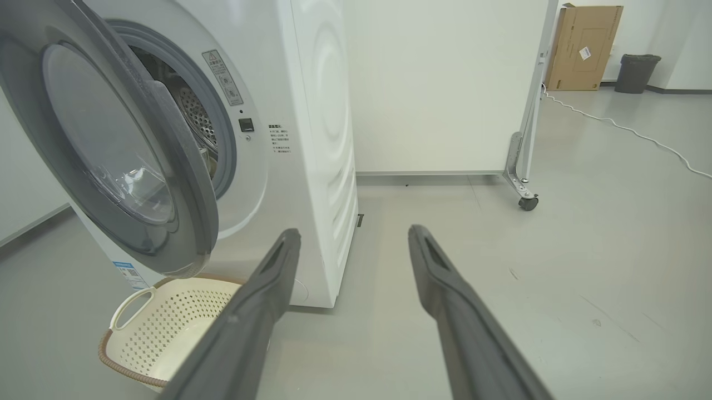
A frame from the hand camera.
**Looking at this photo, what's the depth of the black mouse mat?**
I can't answer that: there isn't a black mouse mat in the photo.

**Camera-to-cardboard box range?**
I'd say 85.4 inches.

**Where in the image can you see the dark bin?**
<637, 73>

